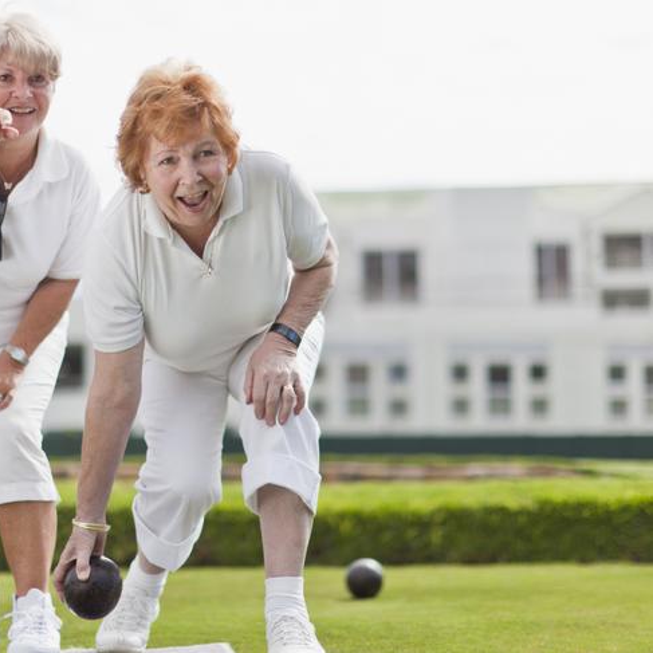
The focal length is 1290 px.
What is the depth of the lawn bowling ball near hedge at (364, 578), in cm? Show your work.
Opposite edges: (364, 557), (364, 599)
Actual size ≈ 19.6 cm
Size in pixels = 599 − 557 = 42 px
Distance from the camera = focal length × actual size ÷ size in pixels = 1290 × 19.6 ÷ 42 = 602.0 cm
